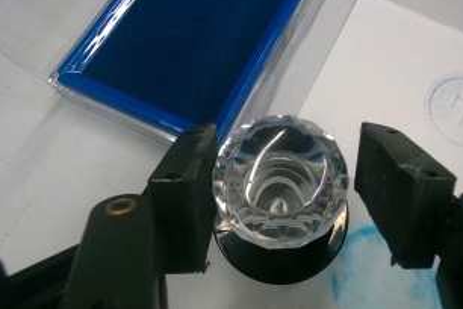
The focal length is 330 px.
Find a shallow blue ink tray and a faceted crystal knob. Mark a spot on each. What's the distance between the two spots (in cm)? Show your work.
Shallow blue ink tray: at (167, 61), depth ≈ 15.2 cm
Faceted crystal knob: at (270, 152), depth ≈ 10.0 cm
Difference in the image plane ≈ 6.6 cm
Depth difference = 15.2 - 10.0 = 5.2 cm
Distance = √(difference in the image plane² + depth difference²) = √(6.6² + 5.2²) = 8.4 cm
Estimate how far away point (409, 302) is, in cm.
13.8
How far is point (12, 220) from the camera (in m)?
0.14
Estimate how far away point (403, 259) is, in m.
0.09
